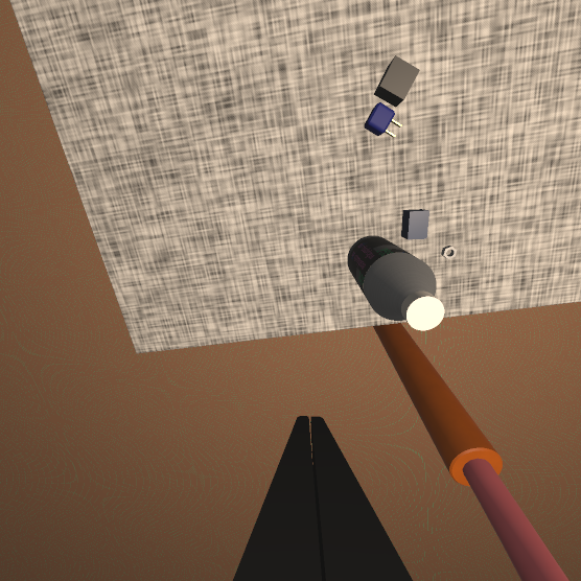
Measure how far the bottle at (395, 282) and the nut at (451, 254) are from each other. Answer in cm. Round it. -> approx. 20 cm
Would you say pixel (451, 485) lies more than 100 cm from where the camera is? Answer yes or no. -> yes
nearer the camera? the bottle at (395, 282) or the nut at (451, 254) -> the bottle
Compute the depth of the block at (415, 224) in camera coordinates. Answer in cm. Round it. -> approx. 38 cm
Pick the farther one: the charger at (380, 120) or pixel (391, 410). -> pixel (391, 410)
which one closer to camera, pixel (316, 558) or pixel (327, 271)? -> pixel (316, 558)
